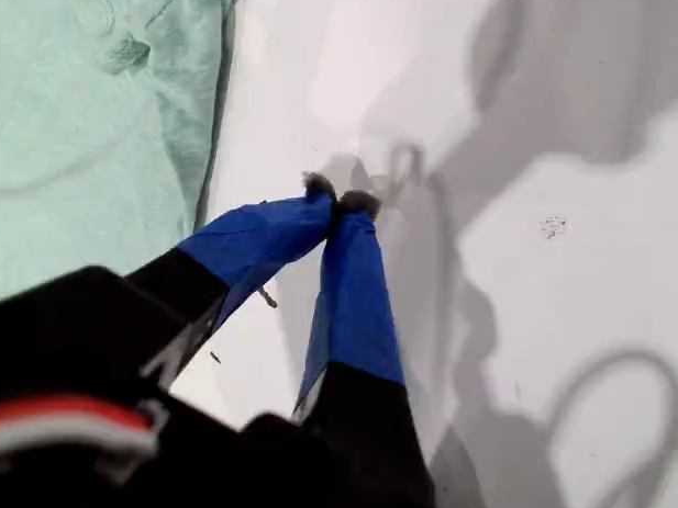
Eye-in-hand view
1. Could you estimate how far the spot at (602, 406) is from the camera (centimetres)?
15.3
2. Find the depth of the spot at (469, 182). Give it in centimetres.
15.8
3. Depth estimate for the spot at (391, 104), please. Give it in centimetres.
16.5
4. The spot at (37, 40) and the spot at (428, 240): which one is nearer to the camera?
spot at (428, 240)
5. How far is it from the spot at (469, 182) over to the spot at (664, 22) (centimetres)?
5.9
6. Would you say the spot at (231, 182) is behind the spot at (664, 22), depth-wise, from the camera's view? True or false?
true
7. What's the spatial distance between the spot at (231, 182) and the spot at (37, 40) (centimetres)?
12.3
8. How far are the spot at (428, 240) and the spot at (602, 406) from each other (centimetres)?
6.8
